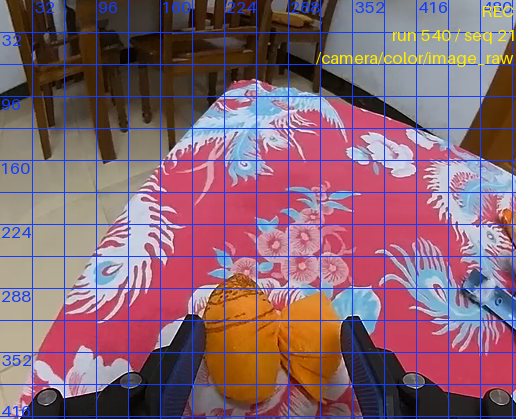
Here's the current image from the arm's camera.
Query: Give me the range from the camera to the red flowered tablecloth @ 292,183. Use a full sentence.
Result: Along the camera's viewing axis, the red flowered tablecloth @ 292,183 is 22.2 cm out.
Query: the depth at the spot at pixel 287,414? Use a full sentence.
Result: The camera sees the spot at pixel 287,414 at a depth of 11.0 cm.
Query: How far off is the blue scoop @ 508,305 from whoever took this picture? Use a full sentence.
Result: From the viewpoint of this photo, the blue scoop @ 508,305 is 15.0 cm away.
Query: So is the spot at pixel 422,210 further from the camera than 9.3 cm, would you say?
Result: yes
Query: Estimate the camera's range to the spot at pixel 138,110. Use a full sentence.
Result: Measured from the camera, the spot at pixel 138,110 is 141.4 cm away.
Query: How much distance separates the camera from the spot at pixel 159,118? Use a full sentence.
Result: The camera is separated from the spot at pixel 159,118 by 136.7 cm.
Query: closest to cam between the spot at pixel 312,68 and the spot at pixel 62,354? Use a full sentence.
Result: Of the two, the spot at pixel 312,68 and the spot at pixel 62,354, the one nearest the camera is the spot at pixel 62,354.
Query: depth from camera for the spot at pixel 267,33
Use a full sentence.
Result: The picture puts the spot at pixel 267,33 at a depth of 113.4 cm.
